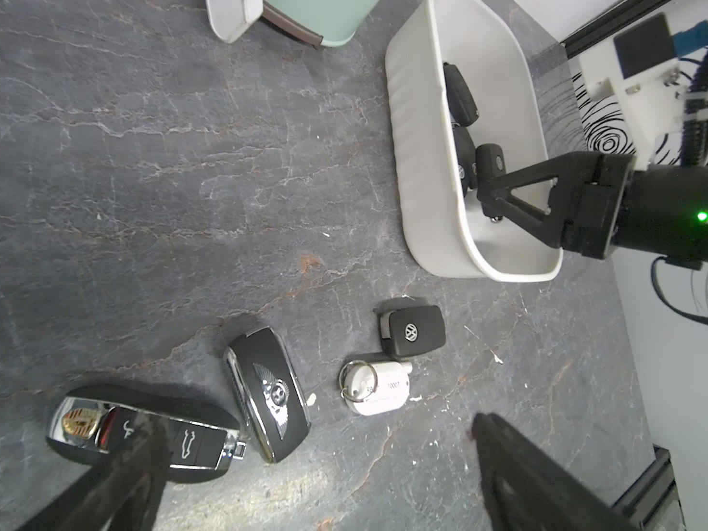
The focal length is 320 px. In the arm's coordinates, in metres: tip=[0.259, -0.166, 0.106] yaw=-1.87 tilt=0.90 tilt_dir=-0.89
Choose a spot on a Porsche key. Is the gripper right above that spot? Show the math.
Porsche key: at (142, 434)
Spot straight below the gripper: (215, 383)
Error right in the picture: about -0.045 m
Error up in the picture: about 0.003 m
Picture right, in the arm's axes = (cos(yaw), sin(yaw)) = (cos(-1.87), sin(-1.87)) = (-0.295, -0.956)
Picture up, in the arm's axes = (-sin(yaw), cos(yaw)) = (0.956, -0.295)
Move = error right * picture right + error up * picture up = -0.045 * (-0.295, -0.956) + 0.003 * (0.956, -0.295) = (0.016, 0.042) m
New position = tip + move = (0.259, -0.166) + (0.016, 0.042) = (0.275, -0.124) m
Distance to move = sqrt(0.016^2 + 0.042^2) = 0.045 m
Lined up (within 0.02 m)? 0.045 >= 0.02, so no
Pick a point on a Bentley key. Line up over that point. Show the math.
Bentley key: at (266, 394)
Spot straight below the gripper: (215, 383)
Error right in the picture: about 0.021 m
Error up in the picture: about -0.004 m
Picture right, in the arm's axes = (cos(yaw), sin(yaw)) = (cos(-1.87), sin(-1.87)) = (-0.295, -0.956)
Picture up, in the arm's axes = (-sin(yaw), cos(yaw)) = (0.956, -0.295)
Move = error right * picture right + error up * picture up = 0.021 * (-0.295, -0.956) + (-0.004) * (0.956, -0.295) = (-0.010, -0.019) m
New position = tip + move = (0.259, -0.166) + (-0.010, -0.019) = (0.249, -0.185) m
Distance to move = sqrt((-0.010)^2 + (-0.019)^2) = 0.021 m
Already lined up (within 0.02 m)? 0.021 >= 0.02, so no
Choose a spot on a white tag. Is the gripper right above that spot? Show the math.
White tag: at (377, 388)
Spot straight below the gripper: (215, 383)
Error right in the picture: about 0.104 m
Error up in the picture: about -0.010 m
Picture right, in the arm's axes = (cos(yaw), sin(yaw)) = (cos(-1.87), sin(-1.87)) = (-0.295, -0.956)
Picture up, in the arm's axes = (-sin(yaw), cos(yaw)) = (0.956, -0.295)
Move = error right * picture right + error up * picture up = 0.104 * (-0.295, -0.956) + (-0.010) * (0.956, -0.295) = (-0.040, -0.096) m
New position = tip + move = (0.259, -0.166) + (-0.040, -0.096) = (0.219, -0.262) m
Distance to move = sqrt((-0.040)^2 + (-0.096)^2) = 0.104 m
Lined up (within 0.02 m)? 0.104 >= 0.02, so no
